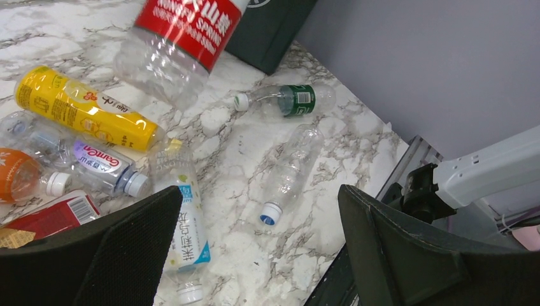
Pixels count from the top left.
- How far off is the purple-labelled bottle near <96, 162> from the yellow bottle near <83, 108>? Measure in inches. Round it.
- approx 3 in
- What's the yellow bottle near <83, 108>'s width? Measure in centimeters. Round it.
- 6 cm or so.
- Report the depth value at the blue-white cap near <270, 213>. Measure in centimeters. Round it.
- 42 cm, roughly.
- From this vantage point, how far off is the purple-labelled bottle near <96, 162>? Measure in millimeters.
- About 349 mm from the camera.
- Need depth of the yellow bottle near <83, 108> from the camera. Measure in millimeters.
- I'd say 373 mm.
